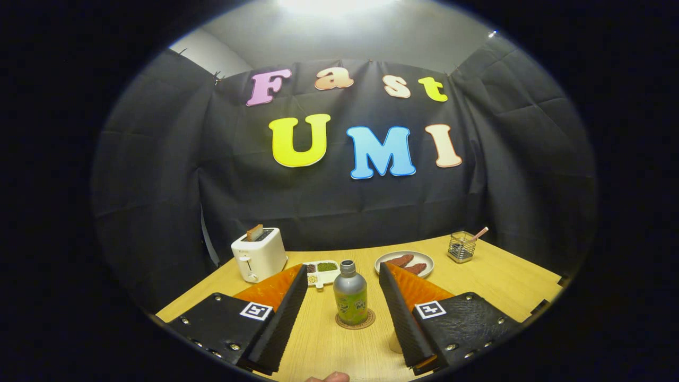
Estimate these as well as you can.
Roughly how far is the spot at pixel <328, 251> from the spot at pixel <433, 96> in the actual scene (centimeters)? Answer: The vector from the spot at pixel <328, 251> to the spot at pixel <433, 96> has a length of 121.7 centimeters.
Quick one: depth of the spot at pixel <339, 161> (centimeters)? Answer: The estimated depth of the spot at pixel <339, 161> from the camera is 79.6 centimeters.
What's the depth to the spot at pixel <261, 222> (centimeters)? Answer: From the lens, the spot at pixel <261, 222> is about 77.3 centimeters away.
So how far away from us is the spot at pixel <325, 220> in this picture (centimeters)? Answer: By my estimate, the spot at pixel <325, 220> is 79.2 centimeters from the camera.
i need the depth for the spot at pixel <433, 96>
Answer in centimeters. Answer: The spot at pixel <433, 96> lies at roughly 83.4 centimeters from the camera.
